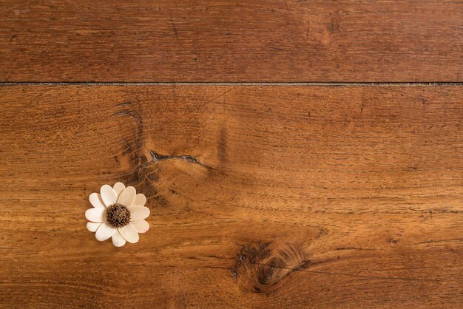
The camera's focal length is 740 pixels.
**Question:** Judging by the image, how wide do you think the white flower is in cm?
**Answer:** Approx. 4.1 cm

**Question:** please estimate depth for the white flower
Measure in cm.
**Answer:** Approx. 48.1 cm

